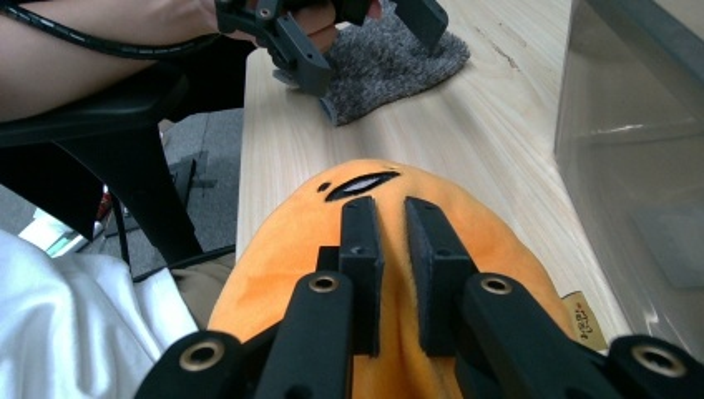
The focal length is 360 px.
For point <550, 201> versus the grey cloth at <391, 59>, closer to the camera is point <550, 201>.
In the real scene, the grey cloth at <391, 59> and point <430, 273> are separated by 28.5 cm, point to point.
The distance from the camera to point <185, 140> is 163.9 cm.
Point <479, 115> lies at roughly 29.7 cm from the camera.
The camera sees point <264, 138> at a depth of 33.8 cm.
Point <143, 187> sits 43.6 cm from the camera.
